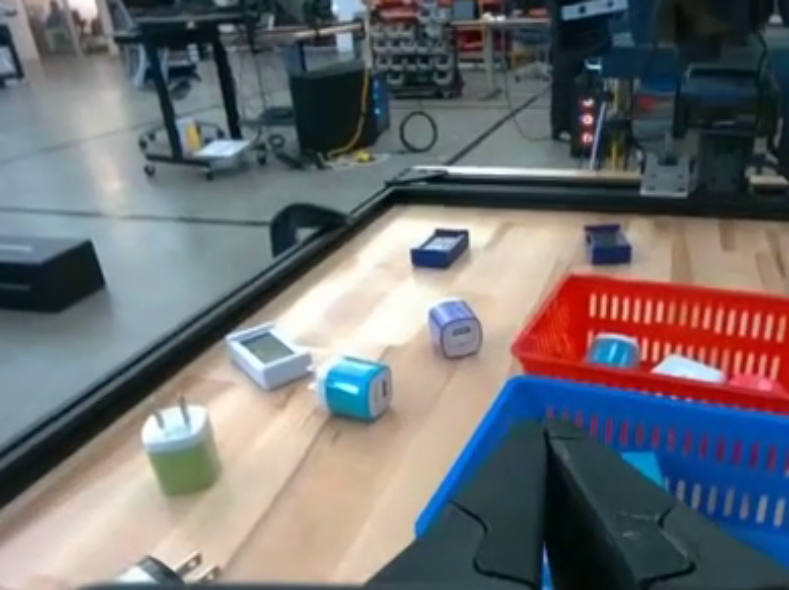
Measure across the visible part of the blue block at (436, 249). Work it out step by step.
Real size ≈ 4.8 cm
Opposite edges: (412, 249), (465, 249)
Size in the image = 465 − 412 = 53 px
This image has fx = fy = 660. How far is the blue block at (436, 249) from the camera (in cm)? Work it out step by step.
Distance from the camera = focal length × real size ÷ size in the image = 660 × 4.8 ÷ 53 = 59.8 cm
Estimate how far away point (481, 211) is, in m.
0.729
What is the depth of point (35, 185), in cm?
408.7
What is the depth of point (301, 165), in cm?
425.8
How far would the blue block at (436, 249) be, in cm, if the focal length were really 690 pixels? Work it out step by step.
Distance from the camera = focal length × real size ÷ size in the image = 690 × 4.8 ÷ 53 = 62.5 cm
